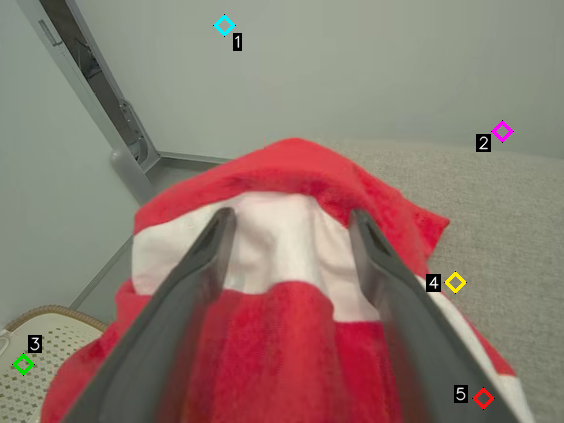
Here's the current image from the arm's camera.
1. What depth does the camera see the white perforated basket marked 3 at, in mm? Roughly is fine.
About 440 mm from the camera.
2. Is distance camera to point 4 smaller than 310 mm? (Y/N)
Y
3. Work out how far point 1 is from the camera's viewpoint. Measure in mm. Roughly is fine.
502 mm from the camera.
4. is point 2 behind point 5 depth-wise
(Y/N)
Y
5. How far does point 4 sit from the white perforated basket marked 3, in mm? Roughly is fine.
That's roughly 615 mm.
